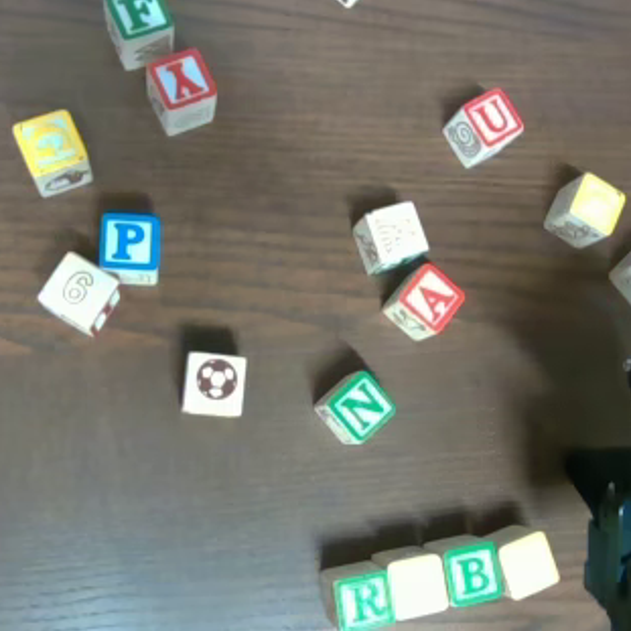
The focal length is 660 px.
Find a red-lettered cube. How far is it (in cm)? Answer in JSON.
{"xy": [429, 299], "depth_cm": 36.7}
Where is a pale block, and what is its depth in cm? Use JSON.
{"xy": [414, 567], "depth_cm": 34.5}
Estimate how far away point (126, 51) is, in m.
0.367
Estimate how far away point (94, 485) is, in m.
0.352
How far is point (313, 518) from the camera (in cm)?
37.2
